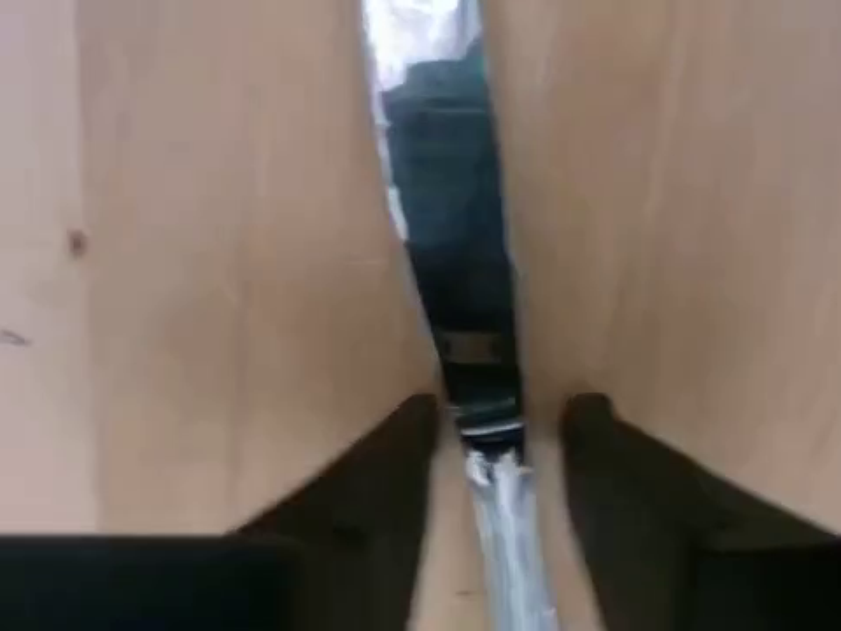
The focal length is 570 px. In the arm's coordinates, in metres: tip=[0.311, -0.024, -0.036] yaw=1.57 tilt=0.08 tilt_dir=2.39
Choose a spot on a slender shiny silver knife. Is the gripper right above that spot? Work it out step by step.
Slender shiny silver knife: pixel (454, 263)
Where the gripper would land: (501, 419)
Error right in the picture ~ -0.011 m
Error up in the picture ~ 0.036 m
Picture right, in the arm's axes = (cos(yaw), sin(yaw)) = (cos(1.57), sin(1.57)) = (0.001, 1.000)
Picture up, in the arm's axes = (-sin(yaw), cos(yaw)) = (-1.000, 0.001)
Move = error right * picture right + error up * picture up = -0.011 * (0.001, 1.000) + 0.036 * (-1.000, 0.001) = (-0.036, -0.011) m
New position = tip + move = (0.311, -0.024) + (-0.036, -0.011) = (0.275, -0.035) m
Distance to move = sqrt((-0.036)**2 + (-0.011)**2) = 0.038 m
Lined up (within 0.02 m)? 0.038 >= 0.02, so no
